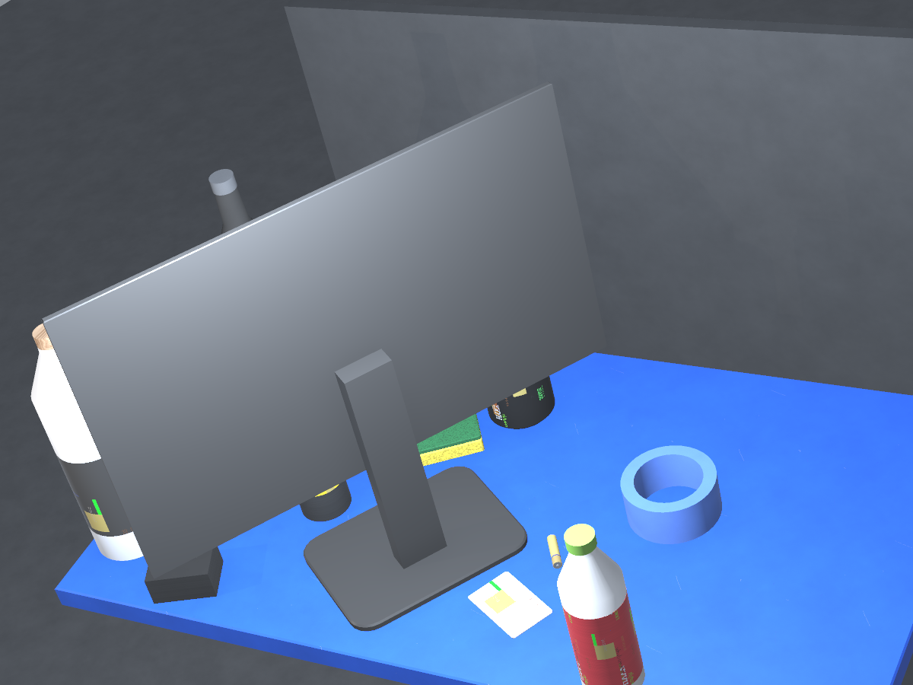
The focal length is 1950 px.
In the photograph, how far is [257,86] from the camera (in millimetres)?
4876

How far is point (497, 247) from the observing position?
2027 millimetres

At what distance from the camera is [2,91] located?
514.0 centimetres

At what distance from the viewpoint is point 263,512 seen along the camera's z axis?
6.729ft

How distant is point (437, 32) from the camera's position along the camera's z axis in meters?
2.472

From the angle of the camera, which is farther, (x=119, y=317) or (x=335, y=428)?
(x=335, y=428)

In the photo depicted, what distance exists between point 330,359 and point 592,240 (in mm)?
685

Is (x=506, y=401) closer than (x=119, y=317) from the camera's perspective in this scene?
No

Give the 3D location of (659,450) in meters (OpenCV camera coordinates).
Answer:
(0.224, 0.119, 2.154)

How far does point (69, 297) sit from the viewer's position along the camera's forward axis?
14.156ft

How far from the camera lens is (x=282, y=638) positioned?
6.952 feet

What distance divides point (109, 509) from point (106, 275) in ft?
7.207

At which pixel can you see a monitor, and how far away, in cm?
[345,358], 200.3 cm

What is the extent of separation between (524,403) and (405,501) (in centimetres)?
24.0

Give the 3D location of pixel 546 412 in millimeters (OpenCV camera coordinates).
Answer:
(106, 82, 2299)

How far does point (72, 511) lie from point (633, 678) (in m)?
2.016

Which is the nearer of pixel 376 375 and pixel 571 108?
pixel 376 375

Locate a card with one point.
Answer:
(510, 604)

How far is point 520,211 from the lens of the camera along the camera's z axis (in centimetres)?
201.7
